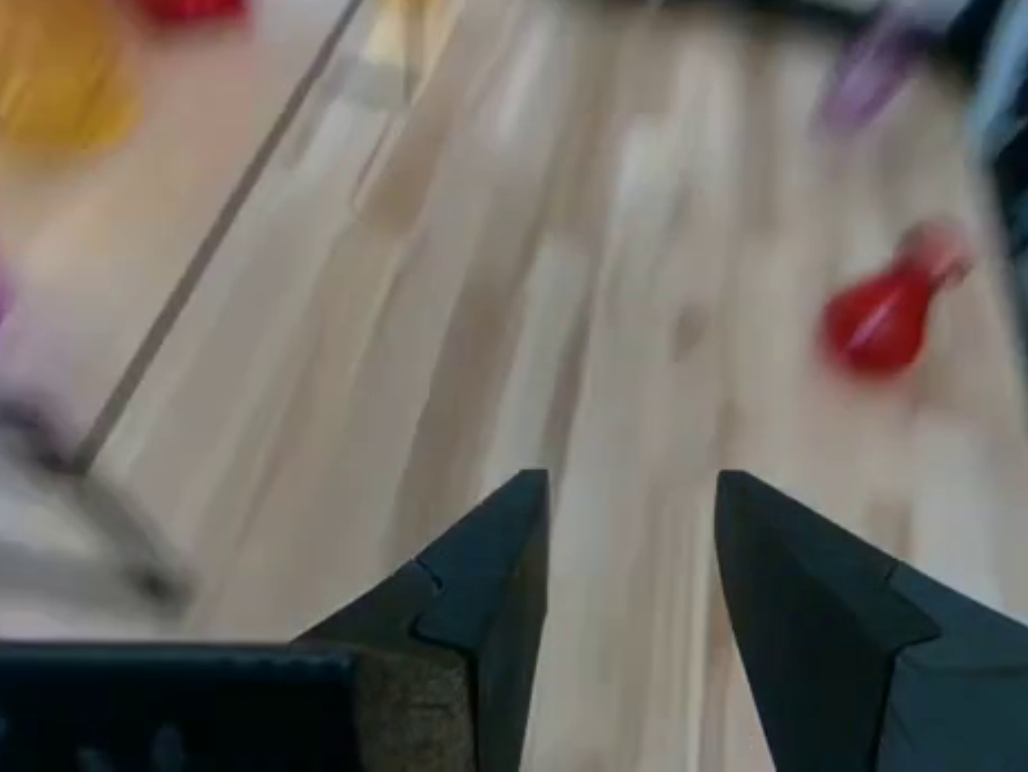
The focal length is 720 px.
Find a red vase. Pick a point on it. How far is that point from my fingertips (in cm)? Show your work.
Where the fingertips would meet: at (643, 504), depth ≈ 11.0 cm
Red vase: at (875, 312), depth ≈ 45.3 cm
Forward = object depth - fingertip depth = 45.3 - 11.0 = 34.3 cm
Right of the fingertips ≈ 17.8 cm
Down from the fingertips ≈ -6.1 cm
Total distance = √(forward² + right² + down²) = √(34.3² + 17.8² + (-6.1)²) = 39.1 cm
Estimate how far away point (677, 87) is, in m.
0.629
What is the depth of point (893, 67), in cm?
59.6
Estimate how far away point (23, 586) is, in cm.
33.2
